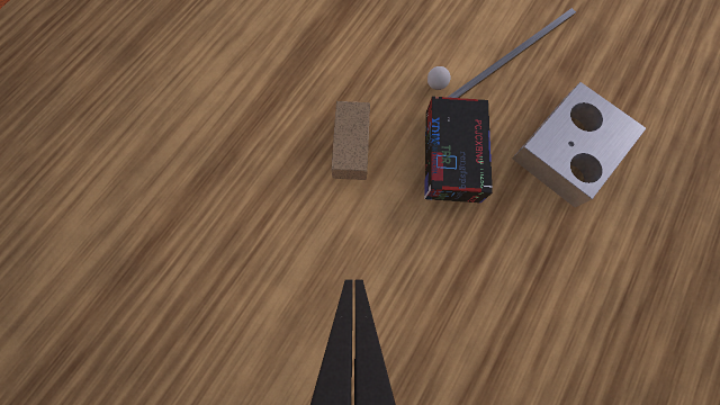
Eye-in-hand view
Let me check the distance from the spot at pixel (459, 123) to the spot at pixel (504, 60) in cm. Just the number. 13.4
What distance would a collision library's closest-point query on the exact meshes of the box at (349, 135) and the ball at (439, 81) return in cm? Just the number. 8.1
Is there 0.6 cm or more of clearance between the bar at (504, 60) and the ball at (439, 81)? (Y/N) Y
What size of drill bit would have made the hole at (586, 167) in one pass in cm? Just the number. 3.5
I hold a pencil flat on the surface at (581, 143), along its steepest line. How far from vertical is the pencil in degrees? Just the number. 90
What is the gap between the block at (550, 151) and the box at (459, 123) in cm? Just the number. 3.9
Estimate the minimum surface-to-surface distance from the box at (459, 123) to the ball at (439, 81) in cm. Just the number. 2.7
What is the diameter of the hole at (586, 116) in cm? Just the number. 3.7
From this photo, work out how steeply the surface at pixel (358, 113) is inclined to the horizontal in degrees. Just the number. 0
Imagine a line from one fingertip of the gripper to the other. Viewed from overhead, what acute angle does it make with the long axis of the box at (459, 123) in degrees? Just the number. 87
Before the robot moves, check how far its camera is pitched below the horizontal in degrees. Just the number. 73
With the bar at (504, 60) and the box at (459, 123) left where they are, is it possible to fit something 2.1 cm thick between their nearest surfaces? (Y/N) N
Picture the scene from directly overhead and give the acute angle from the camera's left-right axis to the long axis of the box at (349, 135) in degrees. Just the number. 87
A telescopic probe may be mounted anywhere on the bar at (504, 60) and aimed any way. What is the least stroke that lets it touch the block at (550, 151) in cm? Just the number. 7.9
